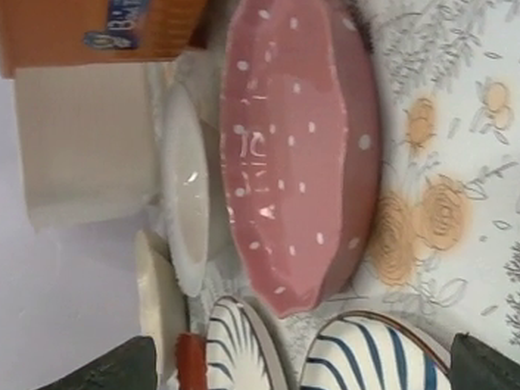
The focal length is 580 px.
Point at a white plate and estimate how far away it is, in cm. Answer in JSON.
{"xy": [187, 172], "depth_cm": 53.3}
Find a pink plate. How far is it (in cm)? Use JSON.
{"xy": [299, 124], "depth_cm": 32.3}
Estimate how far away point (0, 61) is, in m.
0.436
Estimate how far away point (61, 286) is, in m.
0.920
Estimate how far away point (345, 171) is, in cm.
25.3
